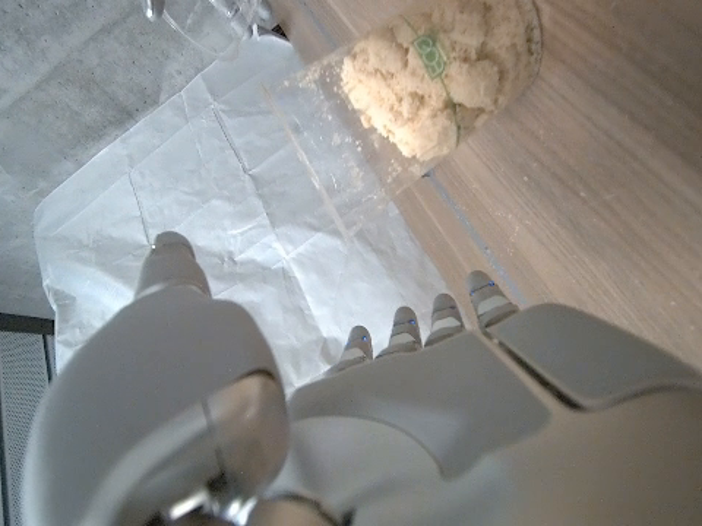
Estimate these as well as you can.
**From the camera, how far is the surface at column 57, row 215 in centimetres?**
92.8 cm

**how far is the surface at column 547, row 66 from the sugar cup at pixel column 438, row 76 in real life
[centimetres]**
5.8 cm

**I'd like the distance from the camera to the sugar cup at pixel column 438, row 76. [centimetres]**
15.4 cm

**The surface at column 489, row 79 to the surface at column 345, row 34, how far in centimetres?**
33.0 cm

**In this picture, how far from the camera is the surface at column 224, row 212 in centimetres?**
78.0 cm

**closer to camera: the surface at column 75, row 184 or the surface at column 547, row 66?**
the surface at column 547, row 66

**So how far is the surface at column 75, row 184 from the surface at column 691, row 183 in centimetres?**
128.8 cm

